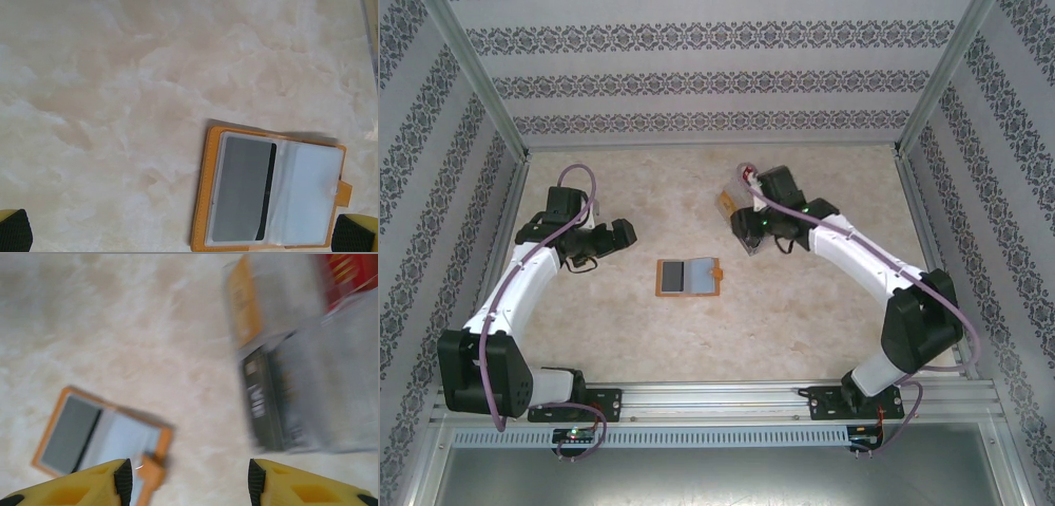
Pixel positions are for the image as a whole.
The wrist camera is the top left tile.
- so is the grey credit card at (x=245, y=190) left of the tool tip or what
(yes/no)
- no
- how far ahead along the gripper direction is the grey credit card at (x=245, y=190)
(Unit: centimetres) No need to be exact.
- Close to 14 centimetres.
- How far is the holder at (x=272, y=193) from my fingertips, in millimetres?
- Around 198 millimetres to the holder at (x=272, y=193).
